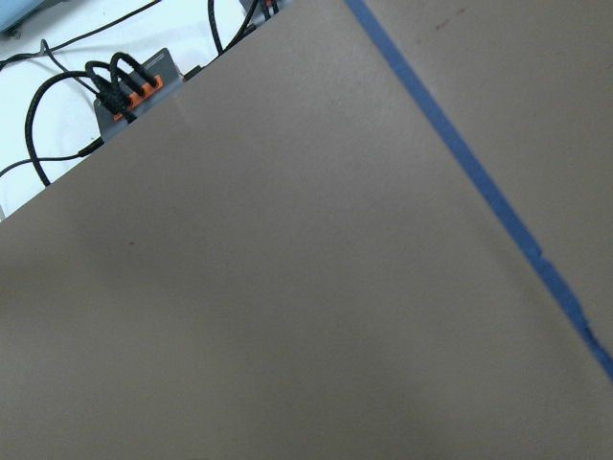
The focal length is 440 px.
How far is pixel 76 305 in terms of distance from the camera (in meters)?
0.316

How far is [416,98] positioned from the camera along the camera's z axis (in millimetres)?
279

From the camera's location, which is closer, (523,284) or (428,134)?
(523,284)

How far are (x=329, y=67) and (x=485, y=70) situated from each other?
0.098 metres

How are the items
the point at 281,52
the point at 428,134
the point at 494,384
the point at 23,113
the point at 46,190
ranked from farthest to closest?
the point at 23,113, the point at 46,190, the point at 281,52, the point at 428,134, the point at 494,384

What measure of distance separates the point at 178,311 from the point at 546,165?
0.246 m

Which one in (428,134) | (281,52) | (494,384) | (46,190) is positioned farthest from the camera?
(46,190)

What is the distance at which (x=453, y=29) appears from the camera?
0.279 m

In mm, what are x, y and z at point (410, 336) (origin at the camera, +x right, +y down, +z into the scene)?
(60, 64, 260)

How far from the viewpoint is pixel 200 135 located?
0.311 metres

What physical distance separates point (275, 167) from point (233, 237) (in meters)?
0.054

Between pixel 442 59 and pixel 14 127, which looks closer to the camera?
pixel 442 59

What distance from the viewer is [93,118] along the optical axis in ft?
1.503

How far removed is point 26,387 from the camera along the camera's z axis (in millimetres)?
315

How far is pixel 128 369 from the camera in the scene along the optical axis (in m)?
0.299

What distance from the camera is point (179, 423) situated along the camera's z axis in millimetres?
285

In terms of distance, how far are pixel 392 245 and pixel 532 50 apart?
5.69 inches

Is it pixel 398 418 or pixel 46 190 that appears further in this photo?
pixel 46 190

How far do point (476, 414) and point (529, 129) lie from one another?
0.546ft

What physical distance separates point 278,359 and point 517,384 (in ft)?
0.453

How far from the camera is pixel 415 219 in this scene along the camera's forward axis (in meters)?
0.269

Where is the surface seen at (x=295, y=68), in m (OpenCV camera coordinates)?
(-0.008, -0.109, 0.301)

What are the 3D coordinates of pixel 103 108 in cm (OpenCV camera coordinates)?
(-19.6, -11.5, 42.5)
